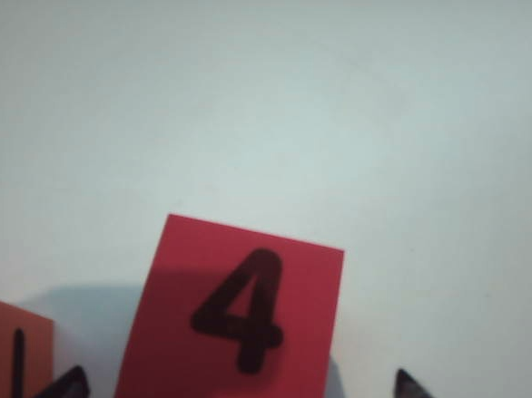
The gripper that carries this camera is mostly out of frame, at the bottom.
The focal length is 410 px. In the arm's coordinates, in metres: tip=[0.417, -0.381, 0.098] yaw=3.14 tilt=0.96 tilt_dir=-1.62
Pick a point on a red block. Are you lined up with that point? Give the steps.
Red block: at (227, 357)
Where the gripper would land if it went straight down: (238, 384)
Gap right in the image ≈ -0.003 m
Gap up in the image ≈ 0.006 m
Image right, in the arm's axes = (cos(yaw), sin(yaw)) = (cos(3.14), sin(3.14)) = (-1.000, 0.002)
Image up, in the arm's axes = (-sin(yaw), cos(yaw)) = (-0.002, -1.000)
Move = gap right × image right + gap up × image up = -0.003 × (-1.000, 0.002) + 0.006 × (-0.002, -1.000) = (0.003, -0.006) m
New position = tip + move = (0.417, -0.381) + (0.003, -0.006) = (0.420, -0.387) m
Length of the move = √(0.003² + (-0.006)²) = 0.007 m
Lined up (within 0.02 m)? 0.007 < 0.02, so yes
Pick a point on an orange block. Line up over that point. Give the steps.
Orange block: at (14, 334)
Where the gripper would land if it went straight down: (238, 384)
Gap right in the image ≈ -0.064 m
Gap up in the image ≈ 0.013 m
Image right, in the arm's axes = (cos(yaw), sin(yaw)) = (cos(3.14), sin(3.14)) = (-1.000, 0.002)
Image up, in the arm's axes = (-sin(yaw), cos(yaw)) = (-0.002, -1.000)
Move = gap right × image right + gap up × image up = -0.064 × (-1.000, 0.002) + 0.013 × (-0.002, -1.000) = (0.064, -0.013) m
New position = tip + move = (0.417, -0.381) + (0.064, -0.013) = (0.481, -0.394) m
Length of the move = √(0.064² + (-0.013)²) = 0.065 m
Lined up already (within 0.02 m)? 0.065 ≥ 0.02, so no
